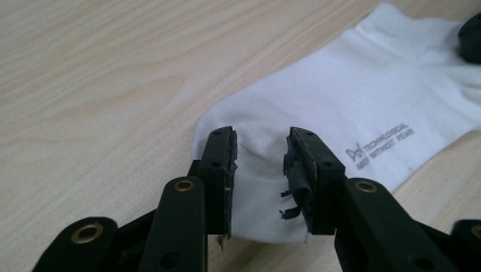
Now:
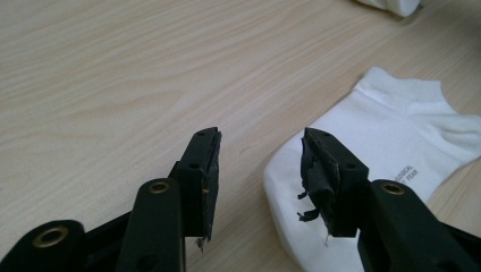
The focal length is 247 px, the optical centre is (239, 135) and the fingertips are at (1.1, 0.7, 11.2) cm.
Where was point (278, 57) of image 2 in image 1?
[302, 23]
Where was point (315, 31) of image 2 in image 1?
out of view
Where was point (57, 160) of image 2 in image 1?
[43, 172]
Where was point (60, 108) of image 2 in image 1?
[43, 107]
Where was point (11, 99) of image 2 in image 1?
out of view
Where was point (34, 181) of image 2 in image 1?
[17, 200]
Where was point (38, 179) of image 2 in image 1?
[21, 197]
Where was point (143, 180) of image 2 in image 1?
[144, 191]
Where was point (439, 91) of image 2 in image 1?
out of view
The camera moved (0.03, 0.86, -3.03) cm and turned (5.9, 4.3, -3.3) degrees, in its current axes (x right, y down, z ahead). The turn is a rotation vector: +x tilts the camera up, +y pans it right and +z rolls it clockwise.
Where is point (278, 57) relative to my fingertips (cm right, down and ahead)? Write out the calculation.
Same point in image 1: (302, 23)
Lens distortion: small
Without the rotation = (302, 23) rotated by (-5.9, -4.3, 3.3) degrees = (286, 57)
Shift in x = 286 - 278 = 8 px, too small to triangulate
Depth: about 19.7 cm
Right of the camera = (x - centre x) * depth / focal length = (278 - 239) * 19.7 / 247 = 3.1 cm
Down from the camera = (y - centre y) * depth / focal length = (57 - 135) * 19.7 / 247 = -6.2 cm
Offset = (right, down, depth) - fingertips = (3.1, -6.2, 19.7) - (1.1, 0.7, 11.2) = (2.0, -6.9, 8.5) cm
Between the fingers? no
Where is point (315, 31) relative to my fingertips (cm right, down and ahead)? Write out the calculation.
Same point in image 1: out of view, so can't triangulate
Depth: about 22.2 cm
Right of the camera: about 7.0 cm
Down from the camera: about -9.5 cm
Offset = (right, down, depth) - fingertips = (7.0, -9.5, 22.2) - (1.1, 0.7, 11.2) = (5.9, -10.2, 11.0) cm
Between the fingers? no
